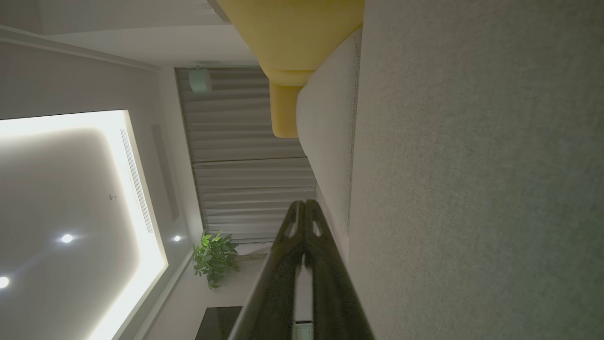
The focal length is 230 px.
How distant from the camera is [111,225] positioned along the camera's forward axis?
2429 mm

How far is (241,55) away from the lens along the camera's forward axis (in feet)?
8.457

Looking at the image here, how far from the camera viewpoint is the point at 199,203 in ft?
13.347

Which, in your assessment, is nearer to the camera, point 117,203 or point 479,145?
point 479,145

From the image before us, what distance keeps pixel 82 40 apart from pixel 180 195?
8.326 feet

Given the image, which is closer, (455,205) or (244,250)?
(455,205)

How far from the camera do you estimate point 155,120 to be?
330.1 centimetres

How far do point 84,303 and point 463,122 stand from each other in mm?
2870

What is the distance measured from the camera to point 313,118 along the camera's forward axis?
0.989 meters

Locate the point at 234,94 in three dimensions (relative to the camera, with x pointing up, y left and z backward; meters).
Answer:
(1.435, 1.042, -3.527)

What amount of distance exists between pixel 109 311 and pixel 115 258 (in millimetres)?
535

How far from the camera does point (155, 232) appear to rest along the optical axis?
122.04 inches

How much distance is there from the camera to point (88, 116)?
2170mm

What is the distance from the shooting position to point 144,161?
120.89 inches

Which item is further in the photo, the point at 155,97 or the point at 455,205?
the point at 155,97

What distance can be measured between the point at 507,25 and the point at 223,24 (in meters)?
1.861

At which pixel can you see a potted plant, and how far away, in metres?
[214, 257], 3.438 metres

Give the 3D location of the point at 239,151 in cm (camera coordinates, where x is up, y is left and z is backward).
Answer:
(61.7, 103.2, -382.4)
